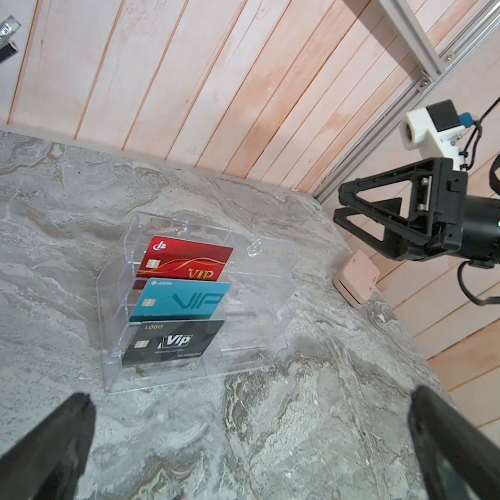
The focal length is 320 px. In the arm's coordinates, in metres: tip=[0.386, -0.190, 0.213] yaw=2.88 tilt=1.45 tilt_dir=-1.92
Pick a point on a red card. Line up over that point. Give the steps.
Red card: pixel (183, 258)
Going straight down, the gripper lands: below the image
Error right in the image ~ 0.004 m
Error up in the image ~ 0.167 m
Image right, in the arm's axes = (cos(yaw), sin(yaw)) = (cos(2.88), sin(2.88)) = (-0.966, 0.259)
Image up, in the arm's axes = (-sin(yaw), cos(yaw)) = (-0.259, -0.966)
Move = error right * image right + error up * image up = 0.004 * (-0.966, 0.259) + 0.167 * (-0.259, -0.966) = (-0.047, -0.160) m
Goal = tip + move = (0.386, -0.190) + (-0.047, -0.160) = (0.339, -0.350) m
Distance to move = sqrt((-0.047)**2 + (-0.160)**2) = 0.167 m
Lined up before the move (within 0.02 m)? 0.167 >= 0.02, so no
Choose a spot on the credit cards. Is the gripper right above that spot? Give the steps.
Credit cards: pixel (178, 299)
Going straight down, the gripper lands: below the image
Error right in the image ~ 0.016 m
Error up in the image ~ 0.147 m
Image right, in the arm's axes = (cos(yaw), sin(yaw)) = (cos(2.88), sin(2.88)) = (-0.966, 0.259)
Image up, in the arm's axes = (-sin(yaw), cos(yaw)) = (-0.259, -0.966)
Move = error right * image right + error up * image up = 0.016 * (-0.966, 0.259) + 0.147 * (-0.259, -0.966) = (-0.054, -0.138) m
Goal = tip + move = (0.386, -0.190) + (-0.054, -0.138) = (0.332, -0.328) m
Distance to move = sqrt((-0.054)**2 + (-0.138)**2) = 0.148 m
Lined up (within 0.02 m)? 0.148 >= 0.02, so no
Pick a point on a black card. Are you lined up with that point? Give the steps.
Black card: pixel (169, 341)
Going straight down, the gripper lands: below the image
Error right in the image ~ 0.025 m
Error up in the image ~ 0.125 m
Image right, in the arm's axes = (cos(yaw), sin(yaw)) = (cos(2.88), sin(2.88)) = (-0.966, 0.259)
Image up, in the arm's axes = (-sin(yaw), cos(yaw)) = (-0.259, -0.966)
Move = error right * image right + error up * image up = 0.025 * (-0.966, 0.259) + 0.125 * (-0.259, -0.966) = (-0.057, -0.114) m
Goal = tip + move = (0.386, -0.190) + (-0.057, -0.114) = (0.329, -0.304) m
Distance to move = sqrt((-0.057)**2 + (-0.114)**2) = 0.127 m
Lined up (within 0.02 m)? 0.127 >= 0.02, so no
